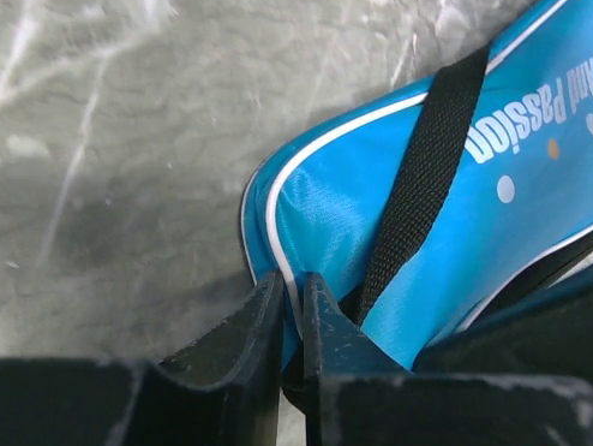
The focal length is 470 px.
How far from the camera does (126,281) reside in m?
0.140

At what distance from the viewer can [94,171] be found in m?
0.132

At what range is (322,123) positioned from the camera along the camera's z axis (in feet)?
0.568

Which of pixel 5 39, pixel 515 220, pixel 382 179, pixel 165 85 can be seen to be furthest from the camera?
pixel 515 220

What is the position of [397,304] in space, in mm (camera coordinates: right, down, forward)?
(34, 27, 156)

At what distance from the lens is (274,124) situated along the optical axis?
0.539 ft

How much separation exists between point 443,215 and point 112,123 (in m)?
0.114

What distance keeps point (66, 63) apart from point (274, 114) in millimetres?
65

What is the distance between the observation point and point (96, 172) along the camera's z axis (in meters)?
0.133

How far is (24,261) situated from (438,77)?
15.7cm

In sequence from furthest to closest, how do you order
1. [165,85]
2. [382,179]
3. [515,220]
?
[515,220] > [382,179] > [165,85]

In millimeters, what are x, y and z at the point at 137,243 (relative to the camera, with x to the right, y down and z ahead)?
(-47, 6, 141)

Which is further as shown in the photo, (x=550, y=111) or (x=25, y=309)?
(x=550, y=111)

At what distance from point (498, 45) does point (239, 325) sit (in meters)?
0.182

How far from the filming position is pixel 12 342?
12.5cm

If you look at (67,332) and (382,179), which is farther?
(382,179)

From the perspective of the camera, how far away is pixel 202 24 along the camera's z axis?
146mm

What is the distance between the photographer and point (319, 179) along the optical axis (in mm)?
153

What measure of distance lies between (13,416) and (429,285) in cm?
14.6

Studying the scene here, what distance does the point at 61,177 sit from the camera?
12.8 centimetres

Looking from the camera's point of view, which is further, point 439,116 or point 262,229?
point 439,116

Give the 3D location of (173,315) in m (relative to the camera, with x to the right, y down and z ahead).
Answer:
(-0.039, 0.029, 0.149)

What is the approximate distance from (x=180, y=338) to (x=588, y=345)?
119 millimetres
